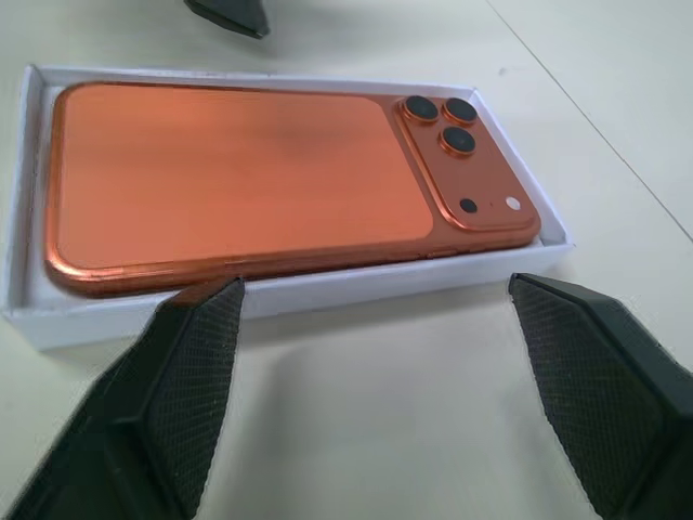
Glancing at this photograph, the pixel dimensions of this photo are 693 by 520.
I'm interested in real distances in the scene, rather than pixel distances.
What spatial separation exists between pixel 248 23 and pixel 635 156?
0.766ft

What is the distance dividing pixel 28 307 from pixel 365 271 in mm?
90

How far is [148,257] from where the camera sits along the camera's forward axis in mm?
112

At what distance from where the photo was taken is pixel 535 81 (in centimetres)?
27.7

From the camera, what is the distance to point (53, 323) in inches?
4.14

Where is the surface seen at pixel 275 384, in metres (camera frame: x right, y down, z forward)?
(-0.019, 0.036, 0.124)

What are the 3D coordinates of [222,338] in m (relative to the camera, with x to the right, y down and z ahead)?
(-0.024, 0.016, 0.085)

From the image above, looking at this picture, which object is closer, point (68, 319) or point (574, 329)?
point (574, 329)

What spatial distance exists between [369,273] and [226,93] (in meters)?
0.087

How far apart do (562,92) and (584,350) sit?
0.862 ft

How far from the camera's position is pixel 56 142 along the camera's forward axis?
126 mm

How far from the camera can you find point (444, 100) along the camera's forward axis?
0.629ft

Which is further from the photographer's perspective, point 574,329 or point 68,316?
point 68,316

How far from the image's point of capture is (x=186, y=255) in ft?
0.376

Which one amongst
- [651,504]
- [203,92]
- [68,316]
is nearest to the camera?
[651,504]

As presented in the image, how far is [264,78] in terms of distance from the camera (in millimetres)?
174

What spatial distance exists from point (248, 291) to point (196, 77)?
90 mm

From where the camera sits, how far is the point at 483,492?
0.115 meters

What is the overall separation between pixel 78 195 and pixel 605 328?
0.422ft

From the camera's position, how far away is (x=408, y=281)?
0.145 meters

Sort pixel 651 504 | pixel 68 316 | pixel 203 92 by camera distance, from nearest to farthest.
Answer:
pixel 651 504
pixel 68 316
pixel 203 92

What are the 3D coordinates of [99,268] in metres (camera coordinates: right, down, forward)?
(-0.061, 0.002, 0.107)

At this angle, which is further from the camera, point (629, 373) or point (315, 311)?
point (315, 311)
